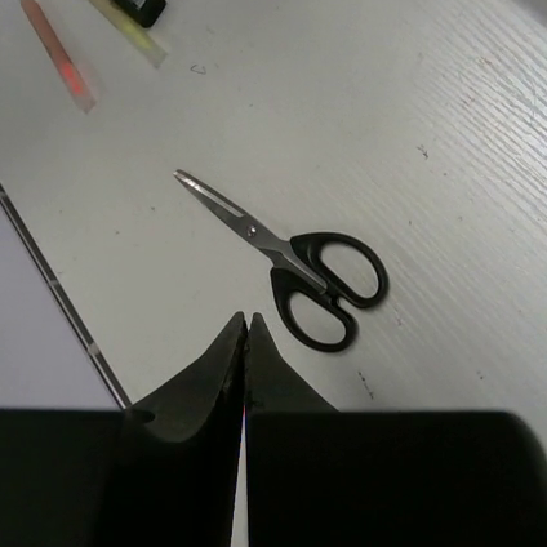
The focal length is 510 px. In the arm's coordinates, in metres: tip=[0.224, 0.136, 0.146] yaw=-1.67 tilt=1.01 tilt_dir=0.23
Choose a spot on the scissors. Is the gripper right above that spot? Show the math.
Scissors: pixel (298, 274)
Going straight down, the gripper lands at: (371, 311)
Offset right in the picture ≈ -0.041 m
Offset up in the picture ≈ 0.020 m
Picture right, in the arm's axes = (cos(yaw), sin(yaw)) = (cos(-1.67), sin(-1.67)) = (-0.099, -0.995)
Picture up, in the arm's axes = (-sin(yaw), cos(yaw)) = (0.995, -0.099)
Move = offset right * picture right + offset up * picture up = -0.041 * (-0.099, -0.995) + 0.020 * (0.995, -0.099) = (0.024, 0.039) m
Goal = tip + move = (0.224, 0.136) + (0.024, 0.039) = (0.248, 0.175) m
Distance to move = sqrt(0.024^2 + 0.039^2) = 0.046 m
Lined up (within 0.02 m)? 0.046 >= 0.02, so no
